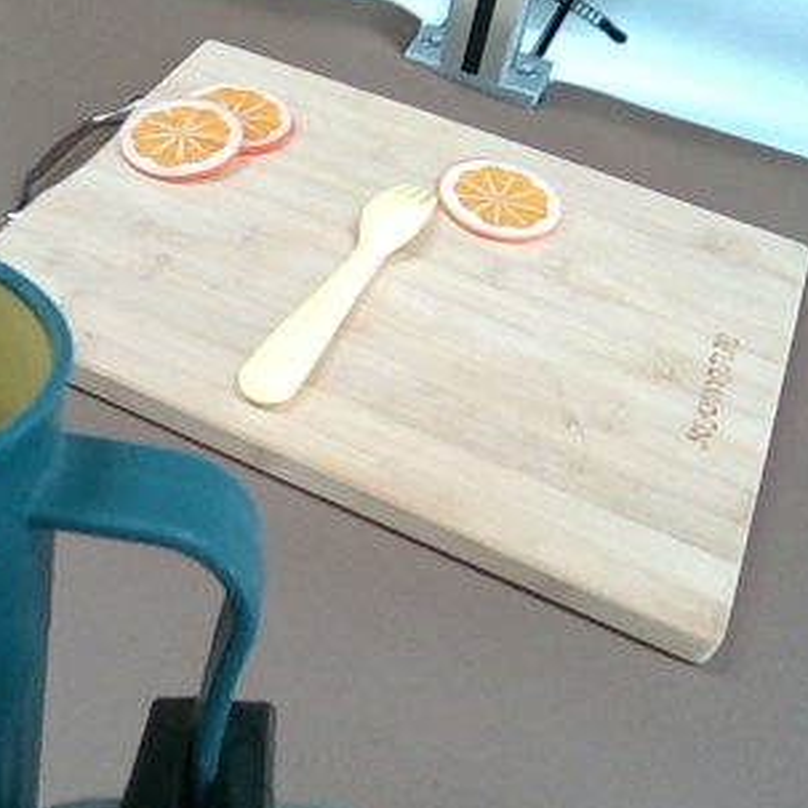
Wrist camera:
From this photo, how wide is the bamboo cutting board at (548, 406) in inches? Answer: 12.8 inches
